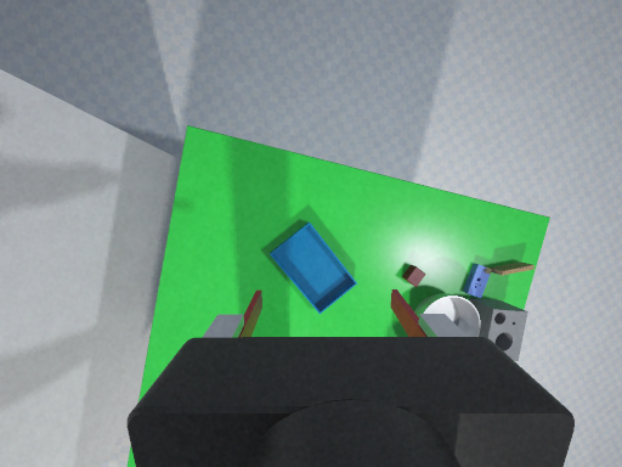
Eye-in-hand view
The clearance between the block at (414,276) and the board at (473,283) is 10.1 cm.
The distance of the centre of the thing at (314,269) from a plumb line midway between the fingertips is 4.5 cm.
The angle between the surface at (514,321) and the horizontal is 0 degrees.
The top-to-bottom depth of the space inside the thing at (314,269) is 1.8 cm.
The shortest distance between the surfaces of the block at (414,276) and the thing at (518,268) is 14.7 cm.
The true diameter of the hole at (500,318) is 2.2 cm.
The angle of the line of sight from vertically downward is 9 degrees.
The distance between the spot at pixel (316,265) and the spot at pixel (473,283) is 30.7 cm.
